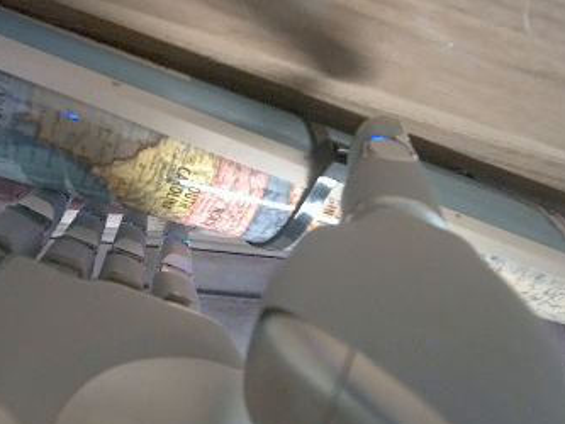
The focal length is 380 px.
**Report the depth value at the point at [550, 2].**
11.4 cm

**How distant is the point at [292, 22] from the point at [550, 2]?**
6.3 cm

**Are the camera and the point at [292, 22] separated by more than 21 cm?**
no

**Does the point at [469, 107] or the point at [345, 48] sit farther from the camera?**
the point at [469, 107]

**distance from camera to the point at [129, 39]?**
12.8 cm

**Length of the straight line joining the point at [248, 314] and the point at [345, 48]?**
40.9 cm

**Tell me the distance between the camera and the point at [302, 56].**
13.7 cm

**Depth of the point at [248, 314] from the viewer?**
49.7 cm

